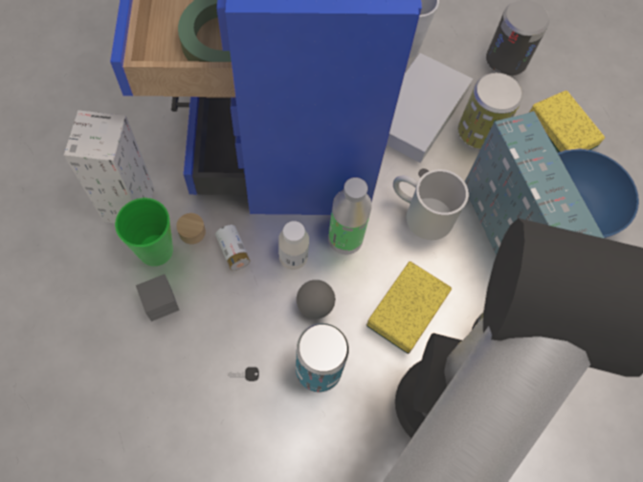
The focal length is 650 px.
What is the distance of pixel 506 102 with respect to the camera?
0.985m

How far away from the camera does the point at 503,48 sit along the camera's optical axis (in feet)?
3.570

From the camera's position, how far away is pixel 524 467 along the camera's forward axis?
87.8cm

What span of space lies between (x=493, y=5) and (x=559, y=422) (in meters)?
0.747

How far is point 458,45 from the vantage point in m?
1.167

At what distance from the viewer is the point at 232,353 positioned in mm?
920

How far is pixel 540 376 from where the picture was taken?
0.454m

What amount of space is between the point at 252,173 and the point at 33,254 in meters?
0.369

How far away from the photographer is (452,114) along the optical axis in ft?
3.584

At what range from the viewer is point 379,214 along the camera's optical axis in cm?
102.2

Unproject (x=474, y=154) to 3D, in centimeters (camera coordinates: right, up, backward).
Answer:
(24.9, 14.2, -107.5)

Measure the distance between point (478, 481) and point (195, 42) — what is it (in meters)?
0.580

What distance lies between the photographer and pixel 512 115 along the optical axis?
1001 millimetres

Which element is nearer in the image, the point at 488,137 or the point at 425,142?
the point at 488,137

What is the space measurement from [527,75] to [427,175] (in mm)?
340

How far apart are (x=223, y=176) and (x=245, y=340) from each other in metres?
0.245

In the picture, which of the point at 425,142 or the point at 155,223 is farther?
the point at 425,142

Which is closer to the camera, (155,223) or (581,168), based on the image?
(155,223)

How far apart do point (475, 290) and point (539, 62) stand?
1.488 feet

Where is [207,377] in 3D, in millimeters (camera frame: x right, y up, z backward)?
(-162, -192, -904)

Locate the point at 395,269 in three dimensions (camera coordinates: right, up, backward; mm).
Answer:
(112, -43, -985)
